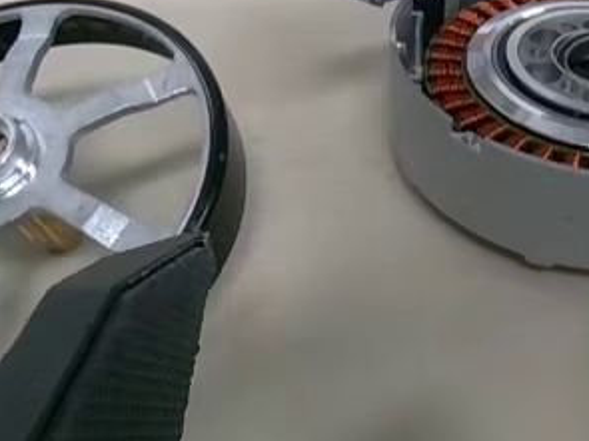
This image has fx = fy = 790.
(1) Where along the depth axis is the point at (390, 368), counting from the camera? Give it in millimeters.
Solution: Around 139 mm.
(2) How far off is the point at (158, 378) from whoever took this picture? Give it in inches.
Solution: Around 3.4 in.
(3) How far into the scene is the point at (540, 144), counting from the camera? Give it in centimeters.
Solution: Around 14.6 cm.
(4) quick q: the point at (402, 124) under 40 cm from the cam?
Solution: Yep.
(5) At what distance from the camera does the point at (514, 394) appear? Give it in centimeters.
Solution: Around 13.2 cm.
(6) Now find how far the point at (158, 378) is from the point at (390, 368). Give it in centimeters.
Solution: Around 6.3 cm.
